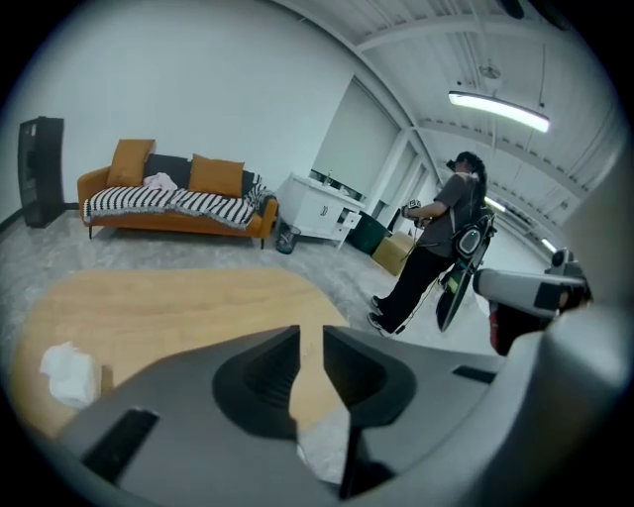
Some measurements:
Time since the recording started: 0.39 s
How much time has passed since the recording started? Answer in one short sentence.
0.39 s have passed since the recording started.
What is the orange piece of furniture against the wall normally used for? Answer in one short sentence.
It is normally used for sitting or lounging on.
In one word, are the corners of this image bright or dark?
Dark
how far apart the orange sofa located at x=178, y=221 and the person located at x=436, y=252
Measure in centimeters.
Close to 182.8 cm.
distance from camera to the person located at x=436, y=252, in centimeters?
Approximately 84.0 cm.
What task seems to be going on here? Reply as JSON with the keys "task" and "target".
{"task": "possibly picking up or clearing an item", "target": "crumpled white item on the wooden surface"}
